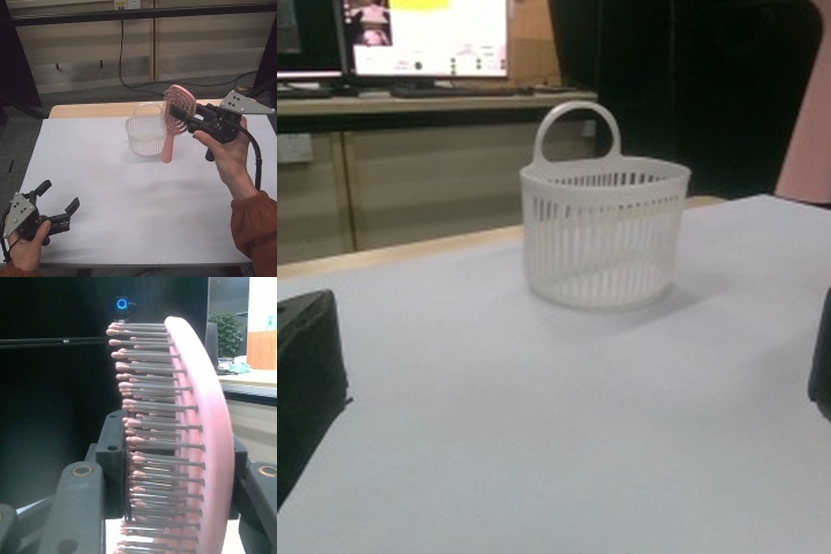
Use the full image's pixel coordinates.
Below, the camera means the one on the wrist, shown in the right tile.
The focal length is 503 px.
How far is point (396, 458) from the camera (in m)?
0.23
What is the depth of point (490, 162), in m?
1.67
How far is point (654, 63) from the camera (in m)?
1.46
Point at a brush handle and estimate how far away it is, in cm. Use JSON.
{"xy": [830, 105], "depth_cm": 27.6}
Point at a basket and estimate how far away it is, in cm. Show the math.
Location: (603, 236)
Edges: (522, 196), (679, 218)
Size in the image = √((679 − 522)² + (218 − 196)²) = 159 px
True size ≈ 11.7 cm
Depth = focal length × true size ÷ size in the image = 503 × 11.7 ÷ 159 = 37.0 cm
